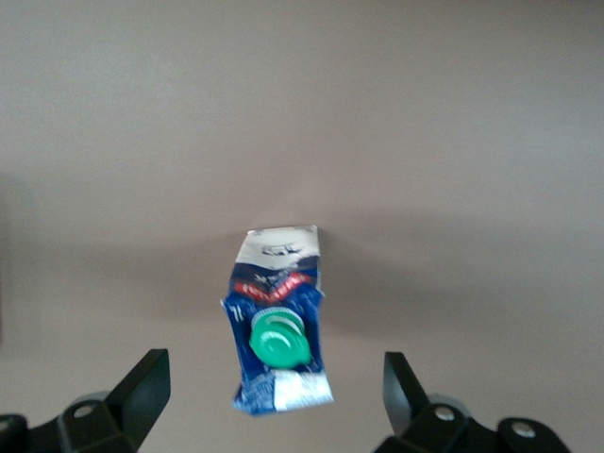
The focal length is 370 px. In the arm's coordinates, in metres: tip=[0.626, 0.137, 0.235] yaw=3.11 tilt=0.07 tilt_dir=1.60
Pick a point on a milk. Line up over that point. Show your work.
Milk: pixel (278, 322)
Spot straight below the gripper: (285, 306)
Gap right in the image ≈ -0.004 m
Gap up in the image ≈ -0.006 m
Image right, in the arm's axes = (cos(yaw), sin(yaw)) = (cos(3.11), sin(3.11)) = (-1.000, 0.032)
Image up, in the arm's axes = (-sin(yaw), cos(yaw)) = (-0.032, -1.000)
Move = gap right * image right + gap up * image up = -0.004 * (-1.000, 0.032) + (-0.006) * (-0.032, -1.000) = (0.004, 0.006) m
Target = tip + move = (0.626, 0.137) + (0.004, 0.006) = (0.630, 0.143) m
Length of the move = sqrt(0.004^2 + 0.006^2) = 0.007 m
Already lined up (within 0.02 m)? 0.007 < 0.02, so yes
